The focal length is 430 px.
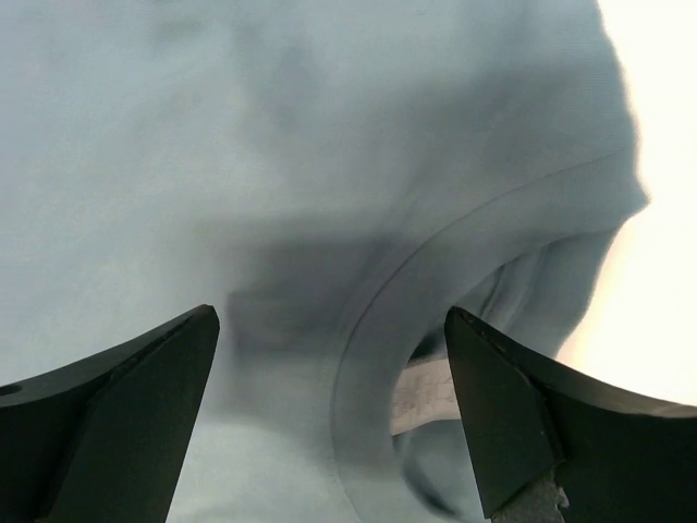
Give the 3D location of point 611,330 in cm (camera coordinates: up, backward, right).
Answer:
(-2.2, -15.0, 9.3)

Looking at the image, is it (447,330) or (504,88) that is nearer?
(504,88)

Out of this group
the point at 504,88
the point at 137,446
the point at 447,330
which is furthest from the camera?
the point at 447,330

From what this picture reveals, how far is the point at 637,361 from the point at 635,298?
0.025 metres

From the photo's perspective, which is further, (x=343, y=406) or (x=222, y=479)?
(x=222, y=479)

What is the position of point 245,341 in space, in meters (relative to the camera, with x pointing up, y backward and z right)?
(-0.029, -0.168, -0.041)

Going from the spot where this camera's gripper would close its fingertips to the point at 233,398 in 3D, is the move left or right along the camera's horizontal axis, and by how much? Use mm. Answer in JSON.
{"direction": "left", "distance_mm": 42}

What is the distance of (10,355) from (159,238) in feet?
0.313

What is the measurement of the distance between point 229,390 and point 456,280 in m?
0.103

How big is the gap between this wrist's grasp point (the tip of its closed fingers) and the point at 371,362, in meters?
0.028

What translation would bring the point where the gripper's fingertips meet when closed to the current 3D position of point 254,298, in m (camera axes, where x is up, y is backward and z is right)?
(0.005, -0.012, -0.029)

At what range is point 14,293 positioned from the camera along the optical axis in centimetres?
17.4

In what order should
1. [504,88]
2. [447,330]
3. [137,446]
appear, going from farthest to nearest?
1. [447,330]
2. [504,88]
3. [137,446]

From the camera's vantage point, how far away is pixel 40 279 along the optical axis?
170 mm

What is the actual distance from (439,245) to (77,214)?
134 millimetres

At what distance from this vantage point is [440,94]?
5.19 inches

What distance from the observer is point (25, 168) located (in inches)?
6.14

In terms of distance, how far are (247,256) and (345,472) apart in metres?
0.102

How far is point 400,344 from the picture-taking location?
0.158m

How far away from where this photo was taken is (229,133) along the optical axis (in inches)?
5.65

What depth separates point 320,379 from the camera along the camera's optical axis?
169mm

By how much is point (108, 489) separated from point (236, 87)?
0.385ft

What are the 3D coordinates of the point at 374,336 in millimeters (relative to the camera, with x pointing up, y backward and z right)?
(-25, -159, 9)

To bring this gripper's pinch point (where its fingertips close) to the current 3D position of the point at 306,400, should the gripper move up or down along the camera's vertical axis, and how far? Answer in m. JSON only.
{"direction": "down", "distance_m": 0.037}

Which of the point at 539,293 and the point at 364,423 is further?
the point at 364,423

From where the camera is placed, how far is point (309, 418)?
0.176 m

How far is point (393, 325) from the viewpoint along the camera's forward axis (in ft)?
0.514
